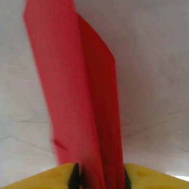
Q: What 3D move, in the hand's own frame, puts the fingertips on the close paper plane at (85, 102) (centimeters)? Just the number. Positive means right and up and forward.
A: [-0.8, +1.8, +3.7]
